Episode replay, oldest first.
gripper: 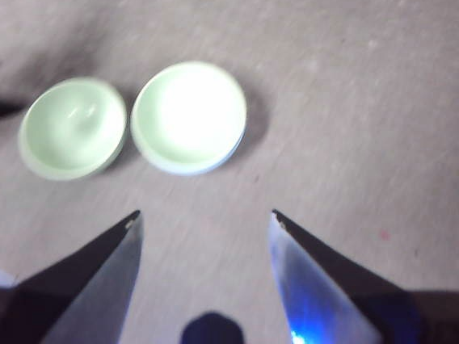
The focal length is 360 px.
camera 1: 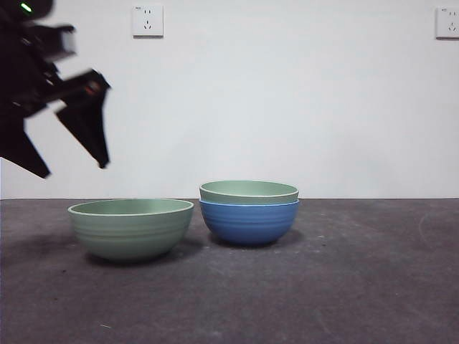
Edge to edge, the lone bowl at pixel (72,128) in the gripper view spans 14 cm.
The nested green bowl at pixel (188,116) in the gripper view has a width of 14 cm.
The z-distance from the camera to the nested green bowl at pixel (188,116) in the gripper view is 50 cm.
